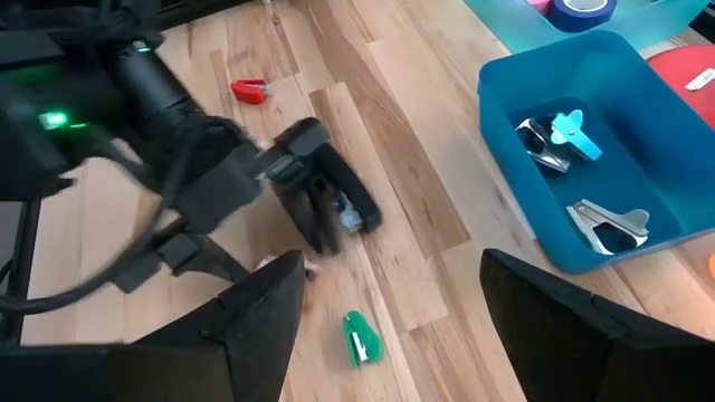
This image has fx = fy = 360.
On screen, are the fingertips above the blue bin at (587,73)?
No.

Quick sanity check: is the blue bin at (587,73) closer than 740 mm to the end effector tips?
Yes.

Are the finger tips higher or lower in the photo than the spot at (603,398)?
Higher.

